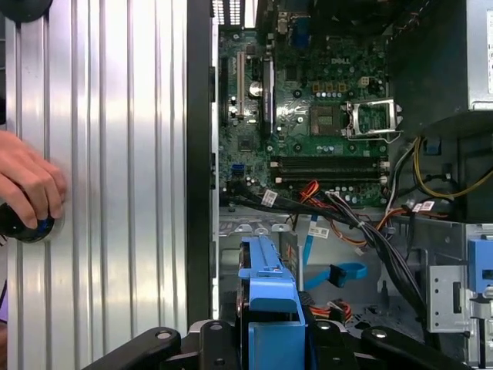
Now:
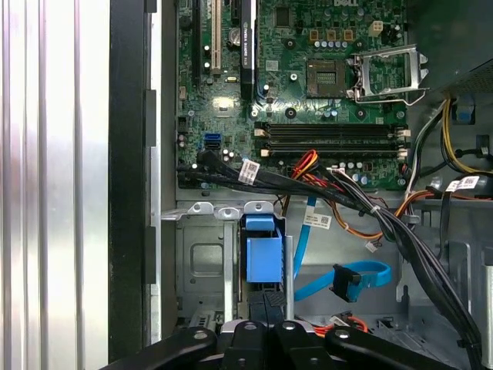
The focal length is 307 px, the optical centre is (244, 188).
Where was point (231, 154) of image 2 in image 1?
[252, 180]
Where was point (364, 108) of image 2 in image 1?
[355, 143]
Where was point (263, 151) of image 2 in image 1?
[277, 178]
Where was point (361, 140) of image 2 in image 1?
[352, 168]
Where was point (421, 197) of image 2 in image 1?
[397, 214]
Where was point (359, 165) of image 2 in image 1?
[350, 188]
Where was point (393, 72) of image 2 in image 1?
[377, 115]
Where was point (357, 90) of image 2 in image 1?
[349, 130]
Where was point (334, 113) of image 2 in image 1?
[331, 148]
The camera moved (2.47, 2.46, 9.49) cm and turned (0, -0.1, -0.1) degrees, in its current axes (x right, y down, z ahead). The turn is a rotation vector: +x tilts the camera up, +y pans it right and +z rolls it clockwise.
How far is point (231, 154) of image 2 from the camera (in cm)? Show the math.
In image 1: (252, 180)
Lens distortion: small
Corrected for the turn = (252, 180) rotated by (0, 0.1, 0.1) degrees = (253, 180)
Parallax in y = 180 - 154 = 26 px
Pixels from centre = 180 - 188 = -8 px
Depth = (focal length * move down - pixels from centre * move ahead) / parallax = (307 * 2.46 - (-8) * 9.49) / 26 = (755.22 - (-75.92)) / 26 = 831.14 / 26 = 32.0 cm
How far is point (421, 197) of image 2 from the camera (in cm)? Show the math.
In image 1: (397, 214)
Lens distortion: small
Corrected for the turn = (397, 214) rotated by (0, 0.1, 0.1) degrees = (398, 214)
Parallax in x = 398 - 421 = -23 px
Pixels from centre = 398 - 244 = 154 px
Depth = (focal length * move right - pixels from centre * move ahead) / parallax = (307 * 2.47 - 154 * 9.49) / (-23) = (758.29 - 1461.46) / (-23) = -703.17 / (-23) = 30.6 cm
